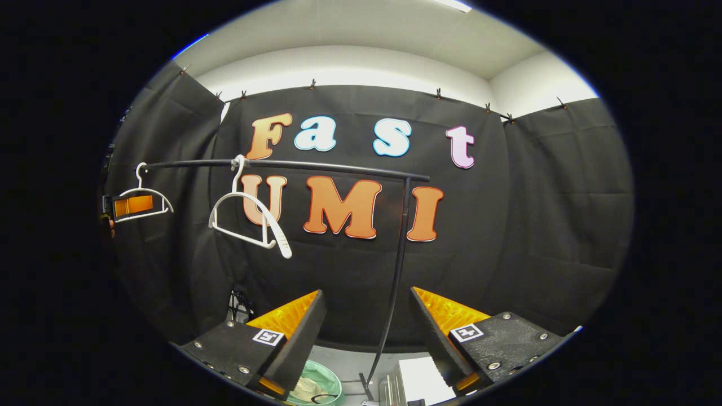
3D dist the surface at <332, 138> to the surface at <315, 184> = 13 in
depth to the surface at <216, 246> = 35 in
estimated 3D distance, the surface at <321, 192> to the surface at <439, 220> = 25 in
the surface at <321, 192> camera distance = 35 in
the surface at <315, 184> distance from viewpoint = 34 in
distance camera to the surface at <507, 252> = 33 in
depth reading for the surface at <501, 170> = 36 in
